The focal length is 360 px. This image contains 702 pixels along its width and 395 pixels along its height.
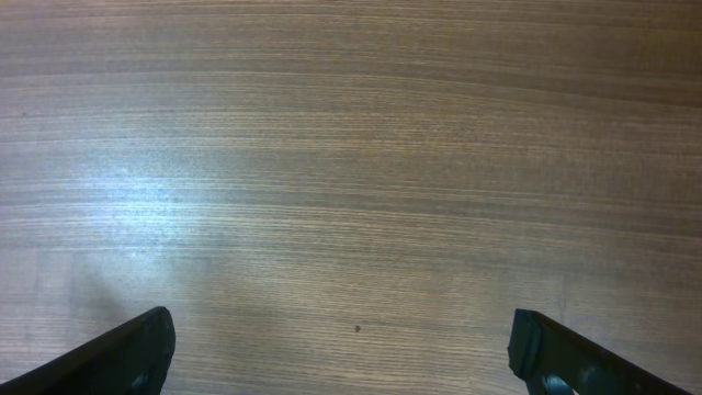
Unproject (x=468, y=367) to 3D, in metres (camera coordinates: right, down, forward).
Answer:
(0.103, 0.144, 0.299)

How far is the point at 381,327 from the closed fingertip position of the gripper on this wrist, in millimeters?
230

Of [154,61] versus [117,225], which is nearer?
[117,225]

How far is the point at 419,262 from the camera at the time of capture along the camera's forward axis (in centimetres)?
31.6

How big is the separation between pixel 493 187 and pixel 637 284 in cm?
14.5

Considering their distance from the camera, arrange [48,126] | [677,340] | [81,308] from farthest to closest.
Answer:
[48,126]
[81,308]
[677,340]

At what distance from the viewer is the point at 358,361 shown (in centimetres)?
30.5

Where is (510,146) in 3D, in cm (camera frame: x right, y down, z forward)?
(15.1, -4.6, 32.7)

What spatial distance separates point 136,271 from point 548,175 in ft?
1.282

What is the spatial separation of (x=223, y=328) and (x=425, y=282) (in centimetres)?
18.4

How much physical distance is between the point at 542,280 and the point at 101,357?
1.064 ft

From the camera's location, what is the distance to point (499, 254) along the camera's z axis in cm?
31.2

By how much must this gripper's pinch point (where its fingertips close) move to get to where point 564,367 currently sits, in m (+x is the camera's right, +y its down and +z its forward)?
(0.047, 0.002, -0.019)

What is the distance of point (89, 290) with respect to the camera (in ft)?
1.087

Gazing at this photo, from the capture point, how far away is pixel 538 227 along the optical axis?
12.34 inches

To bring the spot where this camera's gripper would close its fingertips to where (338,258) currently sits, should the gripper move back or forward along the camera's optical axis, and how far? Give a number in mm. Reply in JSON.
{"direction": "forward", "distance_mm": 226}

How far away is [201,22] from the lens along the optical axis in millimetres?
370

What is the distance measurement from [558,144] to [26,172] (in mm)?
519

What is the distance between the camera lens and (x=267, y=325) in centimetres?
31.5

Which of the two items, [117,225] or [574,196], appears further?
[117,225]

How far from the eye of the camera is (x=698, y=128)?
1.045 ft

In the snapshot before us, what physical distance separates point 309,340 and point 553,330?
10.31 inches

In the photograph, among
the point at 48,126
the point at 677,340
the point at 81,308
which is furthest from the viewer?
the point at 48,126

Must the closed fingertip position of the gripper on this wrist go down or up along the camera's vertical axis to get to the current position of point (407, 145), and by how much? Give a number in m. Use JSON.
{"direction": "up", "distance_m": 0.083}

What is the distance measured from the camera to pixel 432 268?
0.314 m

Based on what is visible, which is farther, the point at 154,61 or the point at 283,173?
the point at 154,61

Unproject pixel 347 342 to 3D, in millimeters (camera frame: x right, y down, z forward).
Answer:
(0, 127, 308)
